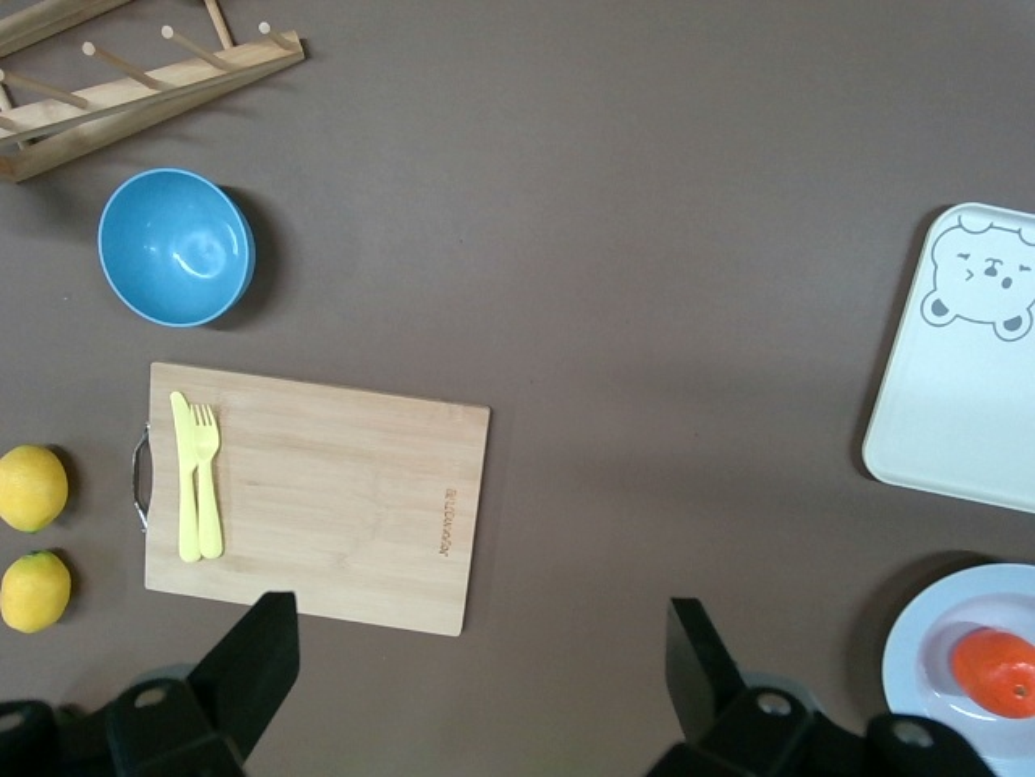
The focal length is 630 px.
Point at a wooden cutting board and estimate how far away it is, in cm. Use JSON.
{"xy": [346, 486], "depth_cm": 61.5}
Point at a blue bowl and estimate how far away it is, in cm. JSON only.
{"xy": [173, 238], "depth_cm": 57.6}
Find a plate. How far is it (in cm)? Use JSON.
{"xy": [993, 594], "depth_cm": 61.2}
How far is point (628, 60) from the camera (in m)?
0.555
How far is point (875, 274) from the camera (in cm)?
57.9
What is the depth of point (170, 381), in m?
0.604
